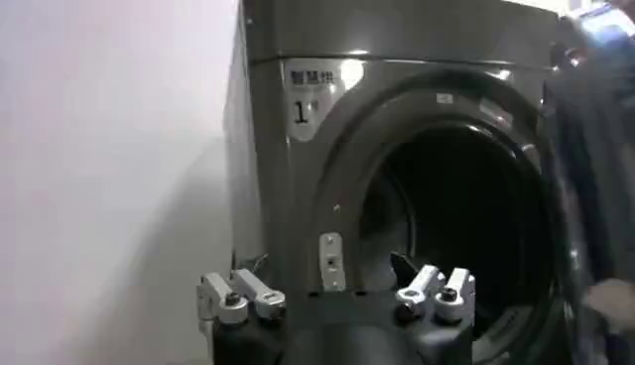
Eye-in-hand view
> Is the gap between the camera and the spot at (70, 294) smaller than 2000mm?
yes
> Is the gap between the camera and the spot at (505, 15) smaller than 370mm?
no
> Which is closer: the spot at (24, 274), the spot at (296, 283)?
Between the spot at (24, 274) and the spot at (296, 283), the one that comes first in depth is the spot at (296, 283).
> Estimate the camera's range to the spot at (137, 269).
The spot at (137, 269) lies at roughly 1067mm from the camera.
